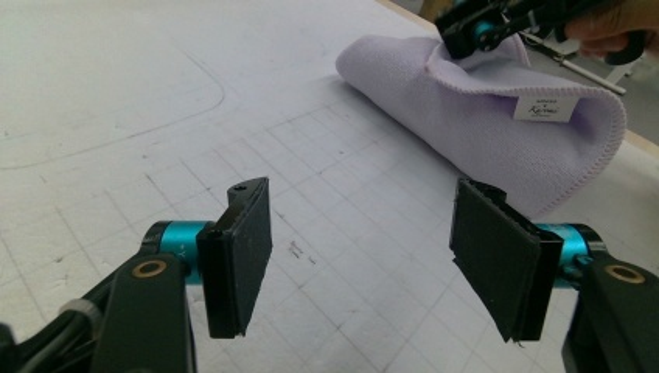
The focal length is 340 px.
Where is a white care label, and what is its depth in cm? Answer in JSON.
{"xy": [541, 109], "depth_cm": 18.8}
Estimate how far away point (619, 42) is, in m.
0.245
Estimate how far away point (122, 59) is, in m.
0.236
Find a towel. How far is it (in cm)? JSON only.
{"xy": [533, 154], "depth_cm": 19.2}
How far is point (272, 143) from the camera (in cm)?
21.3
